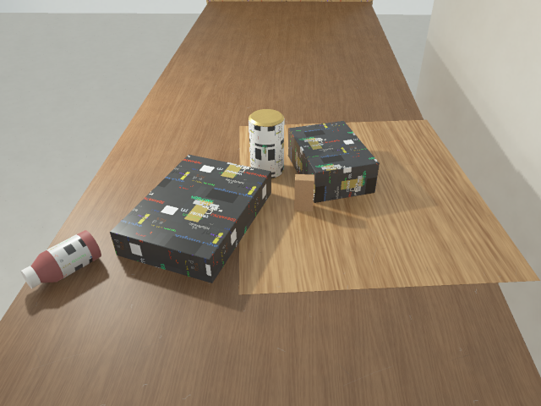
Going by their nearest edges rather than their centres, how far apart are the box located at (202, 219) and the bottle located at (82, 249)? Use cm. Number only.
2
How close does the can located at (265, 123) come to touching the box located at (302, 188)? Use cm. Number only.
9
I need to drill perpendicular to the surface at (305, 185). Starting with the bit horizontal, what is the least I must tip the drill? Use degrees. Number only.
0
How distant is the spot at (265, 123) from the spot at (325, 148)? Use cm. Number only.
12
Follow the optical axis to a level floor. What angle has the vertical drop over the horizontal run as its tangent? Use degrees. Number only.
37
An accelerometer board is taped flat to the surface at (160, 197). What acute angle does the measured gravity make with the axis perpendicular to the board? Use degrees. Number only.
0
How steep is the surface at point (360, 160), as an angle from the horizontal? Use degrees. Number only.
0
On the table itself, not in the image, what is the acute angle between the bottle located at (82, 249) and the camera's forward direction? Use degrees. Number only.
44
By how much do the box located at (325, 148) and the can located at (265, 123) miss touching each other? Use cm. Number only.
2
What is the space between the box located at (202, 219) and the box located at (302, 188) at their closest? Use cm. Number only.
5
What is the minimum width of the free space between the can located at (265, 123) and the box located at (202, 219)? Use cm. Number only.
3
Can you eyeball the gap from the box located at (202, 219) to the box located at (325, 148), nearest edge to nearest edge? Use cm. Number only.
7
